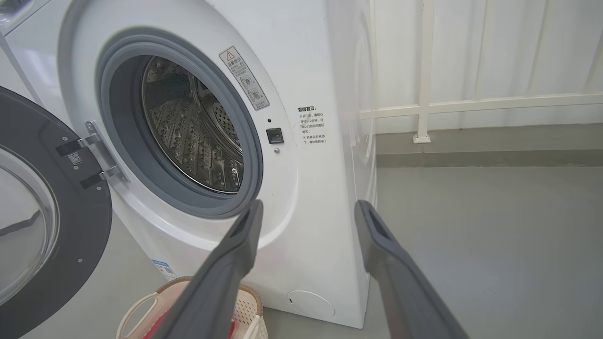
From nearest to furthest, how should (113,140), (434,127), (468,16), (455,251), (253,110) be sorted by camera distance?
(253,110) → (113,140) → (455,251) → (468,16) → (434,127)

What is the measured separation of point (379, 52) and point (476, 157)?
0.536 metres

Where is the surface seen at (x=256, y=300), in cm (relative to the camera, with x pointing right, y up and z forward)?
(-8.1, -25.4, 43.6)

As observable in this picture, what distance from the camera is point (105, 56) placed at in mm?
332

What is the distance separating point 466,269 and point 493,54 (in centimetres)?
73.4

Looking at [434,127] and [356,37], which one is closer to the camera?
[356,37]

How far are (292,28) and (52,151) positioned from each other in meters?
0.451

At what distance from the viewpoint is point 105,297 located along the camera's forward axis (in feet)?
2.227

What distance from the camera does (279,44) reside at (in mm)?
233

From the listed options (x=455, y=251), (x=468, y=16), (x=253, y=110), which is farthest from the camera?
(x=468, y=16)

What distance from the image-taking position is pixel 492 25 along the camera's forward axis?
28.96 inches

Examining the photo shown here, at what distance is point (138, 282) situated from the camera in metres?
0.704

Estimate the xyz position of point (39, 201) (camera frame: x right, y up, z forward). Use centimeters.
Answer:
(-43.0, -5.7, 36.3)

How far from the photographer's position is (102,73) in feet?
1.160

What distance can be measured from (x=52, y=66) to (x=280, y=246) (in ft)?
1.554

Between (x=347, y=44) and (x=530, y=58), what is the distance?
88.9cm

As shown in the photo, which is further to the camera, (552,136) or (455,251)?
(552,136)

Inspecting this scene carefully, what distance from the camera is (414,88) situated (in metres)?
0.887

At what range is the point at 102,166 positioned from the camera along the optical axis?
44.2 centimetres

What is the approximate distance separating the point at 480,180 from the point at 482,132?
25.3 cm

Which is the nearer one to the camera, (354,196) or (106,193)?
(354,196)

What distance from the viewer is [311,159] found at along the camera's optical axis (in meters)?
0.286

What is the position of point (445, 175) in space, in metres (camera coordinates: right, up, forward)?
(0.551, -0.030, 0.857)
